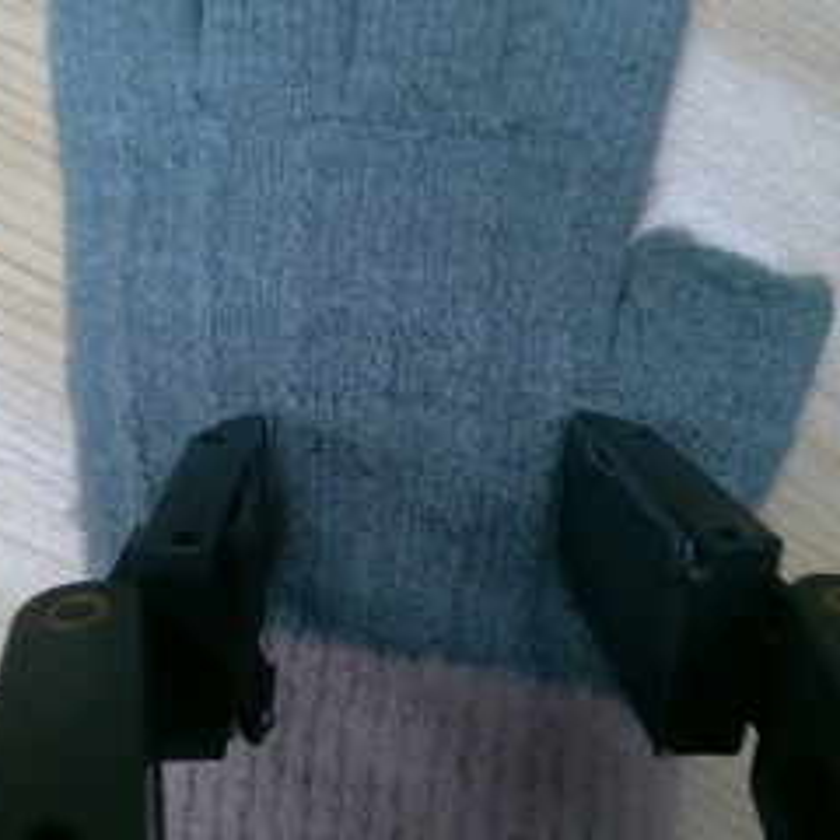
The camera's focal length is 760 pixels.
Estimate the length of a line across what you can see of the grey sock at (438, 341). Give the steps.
Real size ~ 11.0 cm
Opposite edges: (71, 341), (820, 341)
Apparent size = 820 - 71 = 749 px
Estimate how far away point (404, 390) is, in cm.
9.2
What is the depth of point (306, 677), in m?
0.097
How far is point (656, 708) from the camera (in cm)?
7.1
